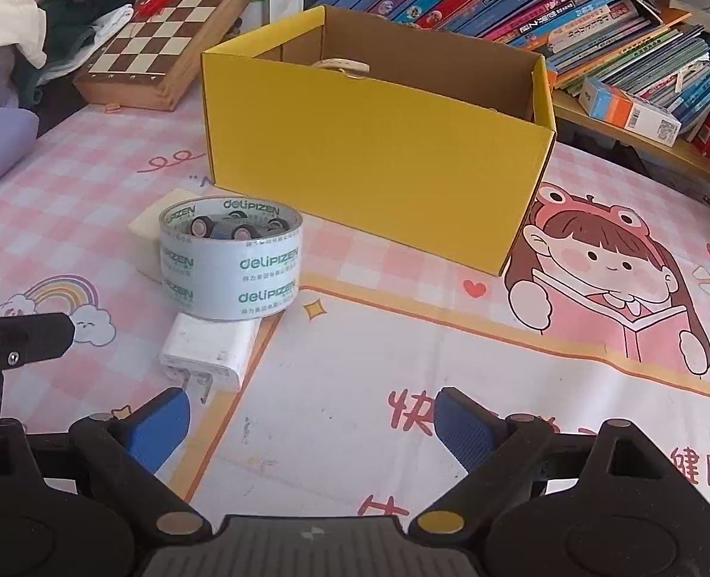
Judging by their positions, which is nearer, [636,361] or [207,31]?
[636,361]

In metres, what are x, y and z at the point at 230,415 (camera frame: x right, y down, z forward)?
(-0.064, 0.067, 0.219)

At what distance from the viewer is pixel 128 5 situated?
45.5 cm

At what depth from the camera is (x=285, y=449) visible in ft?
0.690

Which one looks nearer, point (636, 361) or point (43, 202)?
point (636, 361)

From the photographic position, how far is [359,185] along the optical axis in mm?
302

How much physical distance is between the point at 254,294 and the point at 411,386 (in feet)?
0.328

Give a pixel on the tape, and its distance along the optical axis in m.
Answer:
[230, 265], 0.213 m

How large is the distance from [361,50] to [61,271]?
1.202 feet

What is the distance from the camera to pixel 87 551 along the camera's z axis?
41 millimetres

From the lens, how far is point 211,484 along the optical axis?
19.2 cm

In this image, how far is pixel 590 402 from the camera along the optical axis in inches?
9.71

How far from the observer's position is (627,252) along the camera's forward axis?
0.359 meters

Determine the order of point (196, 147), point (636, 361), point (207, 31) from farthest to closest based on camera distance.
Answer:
point (207, 31), point (196, 147), point (636, 361)

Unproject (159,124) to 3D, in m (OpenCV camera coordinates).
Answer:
(-0.209, -0.180, 0.427)

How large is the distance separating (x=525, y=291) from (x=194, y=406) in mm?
235

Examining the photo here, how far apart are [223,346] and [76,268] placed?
15.2 cm

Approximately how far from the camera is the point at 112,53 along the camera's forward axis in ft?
1.425
